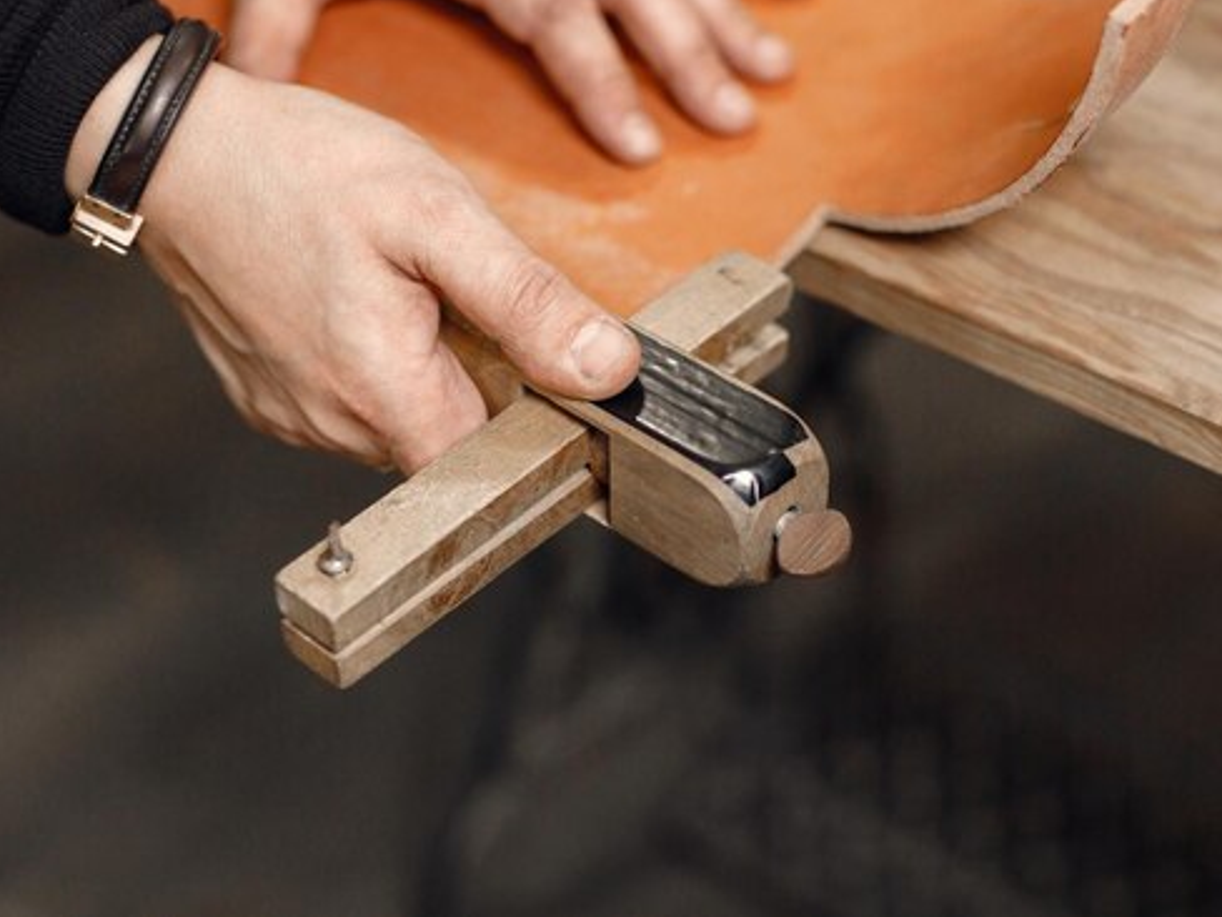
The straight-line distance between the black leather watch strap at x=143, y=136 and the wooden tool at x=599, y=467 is 15.4 cm.
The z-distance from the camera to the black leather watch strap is 79.5 cm.
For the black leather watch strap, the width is 1.3 cm.
